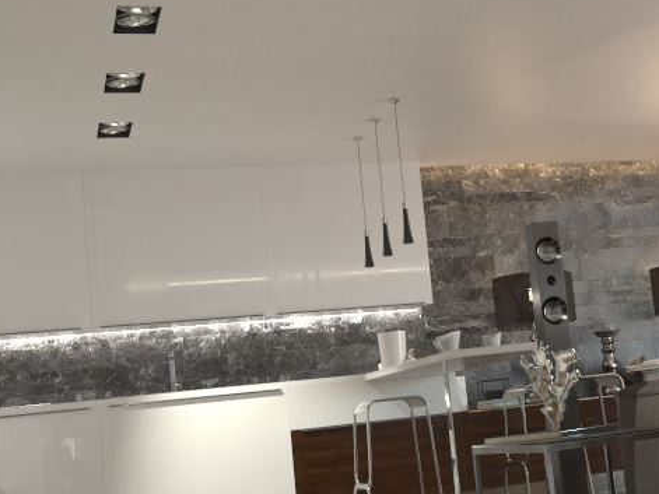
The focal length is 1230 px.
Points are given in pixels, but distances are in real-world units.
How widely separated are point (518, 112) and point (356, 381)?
2.07 meters

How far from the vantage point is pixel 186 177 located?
8.57 meters

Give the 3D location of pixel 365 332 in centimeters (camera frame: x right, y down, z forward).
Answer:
(27, 62, 898)

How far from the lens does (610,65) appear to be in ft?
22.1

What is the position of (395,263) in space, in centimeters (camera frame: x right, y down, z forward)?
(47, 12, 877)

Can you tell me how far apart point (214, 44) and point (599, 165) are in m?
4.53

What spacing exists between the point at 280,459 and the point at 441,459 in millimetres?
1065

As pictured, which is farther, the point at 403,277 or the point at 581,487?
the point at 403,277

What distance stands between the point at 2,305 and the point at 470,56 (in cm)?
355

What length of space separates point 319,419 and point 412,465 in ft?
2.26

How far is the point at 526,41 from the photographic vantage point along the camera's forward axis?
6.19 metres

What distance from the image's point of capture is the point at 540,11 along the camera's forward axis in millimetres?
5743

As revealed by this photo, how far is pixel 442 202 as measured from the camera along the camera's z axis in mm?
9291

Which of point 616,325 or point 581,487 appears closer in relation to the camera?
point 581,487

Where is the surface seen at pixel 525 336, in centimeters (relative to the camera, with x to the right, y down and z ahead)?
(148, 68, 926)

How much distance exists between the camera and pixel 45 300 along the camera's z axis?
27.1 feet

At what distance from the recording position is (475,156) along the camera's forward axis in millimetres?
8867

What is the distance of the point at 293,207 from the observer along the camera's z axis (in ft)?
28.5

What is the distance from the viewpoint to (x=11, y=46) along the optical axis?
583 cm

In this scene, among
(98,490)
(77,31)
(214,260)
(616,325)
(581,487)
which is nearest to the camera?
(581,487)

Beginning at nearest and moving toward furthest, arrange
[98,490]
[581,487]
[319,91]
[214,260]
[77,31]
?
[581,487]
[77,31]
[319,91]
[98,490]
[214,260]

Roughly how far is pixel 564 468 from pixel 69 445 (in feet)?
14.7

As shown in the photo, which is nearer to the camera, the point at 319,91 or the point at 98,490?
the point at 319,91
